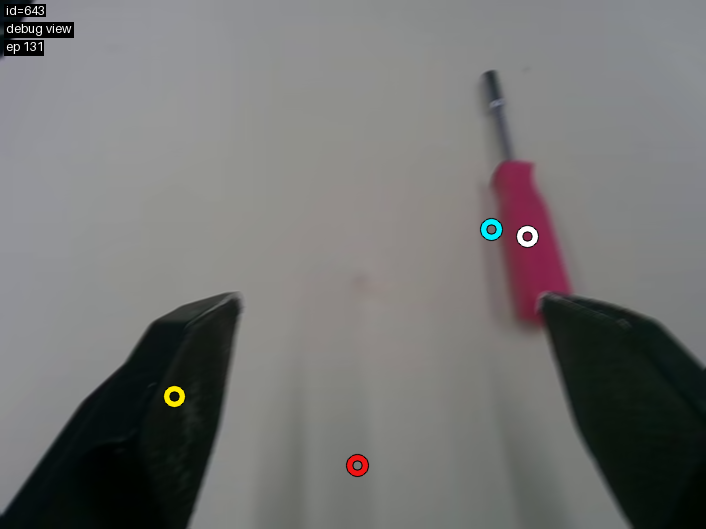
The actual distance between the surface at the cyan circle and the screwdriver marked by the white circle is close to 0.027 m.
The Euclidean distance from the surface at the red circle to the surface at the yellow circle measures 0.110 m.
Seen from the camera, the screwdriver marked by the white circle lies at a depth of 0.187 m.
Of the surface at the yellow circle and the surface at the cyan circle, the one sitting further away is the surface at the cyan circle.
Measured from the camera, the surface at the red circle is 0.156 m away.
